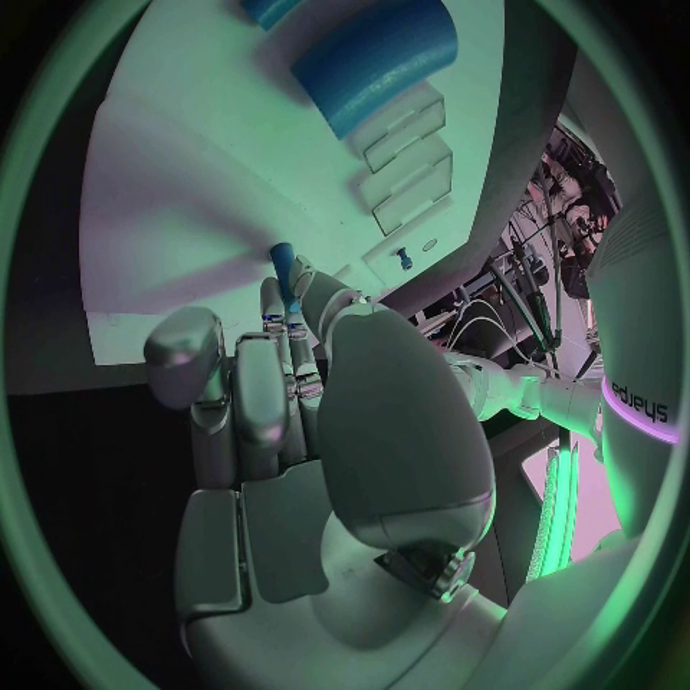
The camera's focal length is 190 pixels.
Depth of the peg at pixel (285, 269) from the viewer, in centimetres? 12.1 cm
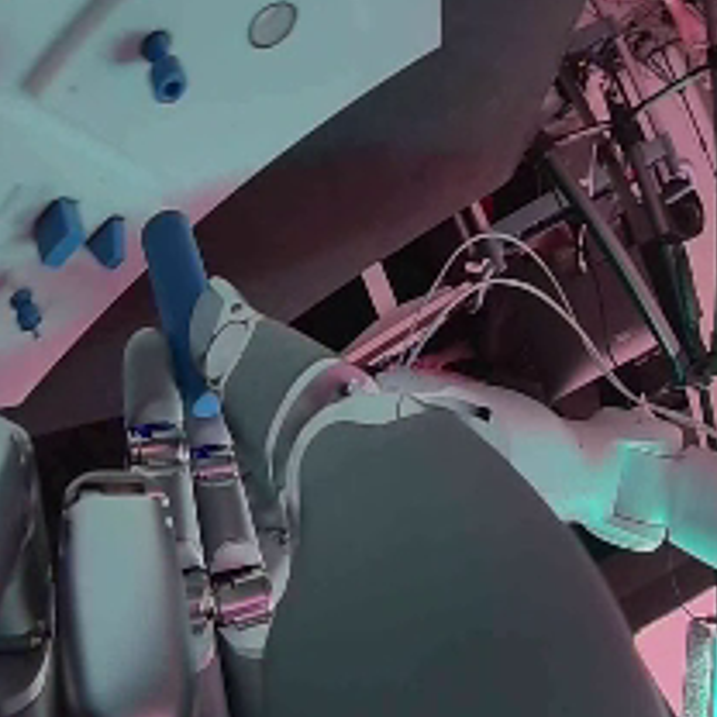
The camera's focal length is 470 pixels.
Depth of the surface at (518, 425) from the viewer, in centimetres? 36.7 cm
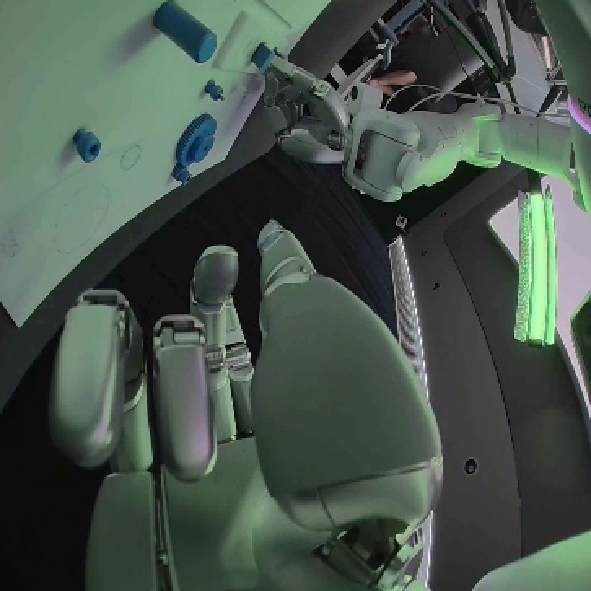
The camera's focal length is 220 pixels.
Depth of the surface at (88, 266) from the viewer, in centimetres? 18.4 cm
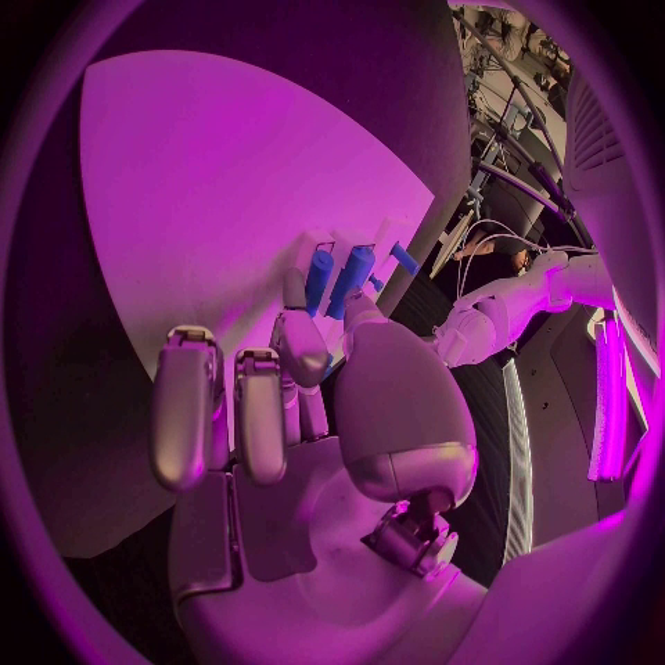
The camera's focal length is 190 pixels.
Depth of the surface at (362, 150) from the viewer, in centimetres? 10.2 cm
